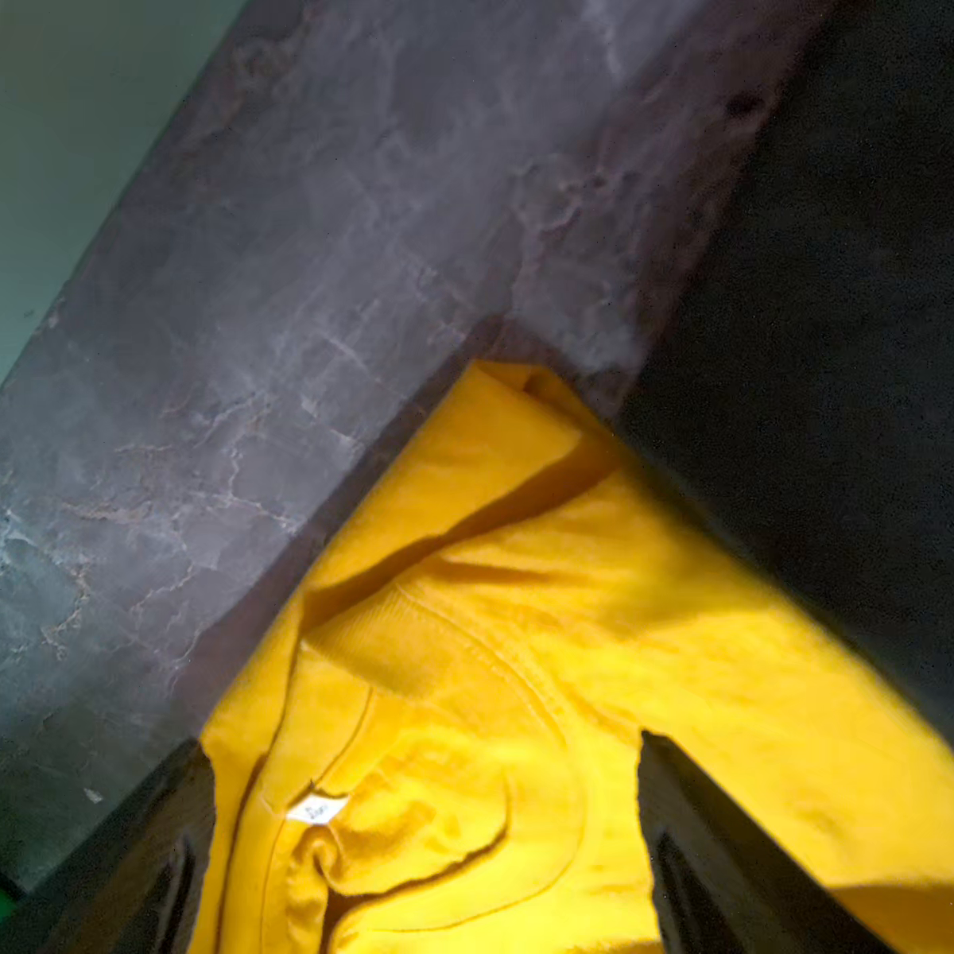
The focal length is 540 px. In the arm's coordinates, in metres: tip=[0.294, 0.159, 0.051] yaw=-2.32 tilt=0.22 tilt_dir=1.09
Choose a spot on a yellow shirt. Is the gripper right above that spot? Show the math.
Yellow shirt: pixel (517, 618)
Where the gripper would land: (440, 672)
Gap right in the image ~ 0.015 m
Gap up in the image ~ 0.014 m
Image right, in the arm's axes = (cos(yaw), sin(yaw)) = (cos(-2.32), sin(-2.32)) = (-0.681, -0.732)
Image up, in the arm's axes = (-sin(yaw), cos(yaw)) = (0.732, -0.681)
Move = gap right * image right + gap up * image up = 0.015 * (-0.681, -0.732) + 0.014 * (0.732, -0.681) = (0.000, -0.021) m
Target = tip + move = (0.294, 0.159) + (0.000, -0.021) = (0.294, 0.138) m
Distance to move = sqrt(0.000**2 + (-0.021)**2) = 0.021 m
Lined up (within 0.02 m)? 0.021 >= 0.02, so no
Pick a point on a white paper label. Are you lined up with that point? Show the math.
White paper label: pixel (316, 809)
Where the gripper would land: (440, 672)
Gap right in the image ~ -0.034 m
Gap up in the image ~ -0.063 m
Image right, in the arm's axes = (cos(yaw), sin(yaw)) = (cos(-2.32), sin(-2.32)) = (-0.681, -0.732)
Image up, in the arm's axes = (-sin(yaw), cos(yaw)) = (0.732, -0.681)
Move = gap right * image right + gap up * image up = -0.034 * (-0.681, -0.732) + (-0.063) * (0.732, -0.681) = (-0.023, 0.068) m
Target = tip + move = (0.294, 0.159) + (-0.023, 0.068) = (0.271, 0.227) m
Distance to move = sqrt((-0.023)**2 + 0.068**2) = 0.072 m
Lined up (within 0.02 m)? 0.072 >= 0.02, so no
